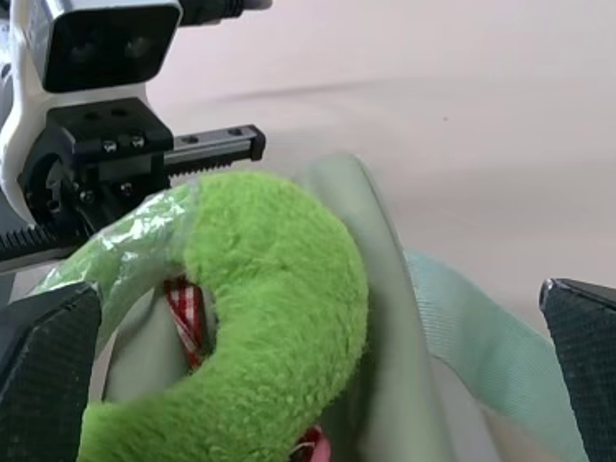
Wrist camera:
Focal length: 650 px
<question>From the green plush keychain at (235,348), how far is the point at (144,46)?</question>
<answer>121 millimeters</answer>
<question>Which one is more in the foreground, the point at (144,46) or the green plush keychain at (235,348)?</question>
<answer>The green plush keychain at (235,348)</answer>
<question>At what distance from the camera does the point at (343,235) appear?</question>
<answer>128 millimeters</answer>
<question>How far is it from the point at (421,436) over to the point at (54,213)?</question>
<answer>154 millimeters</answer>
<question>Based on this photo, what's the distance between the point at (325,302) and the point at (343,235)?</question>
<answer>17 millimeters</answer>
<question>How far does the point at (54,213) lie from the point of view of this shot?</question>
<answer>217 millimeters</answer>
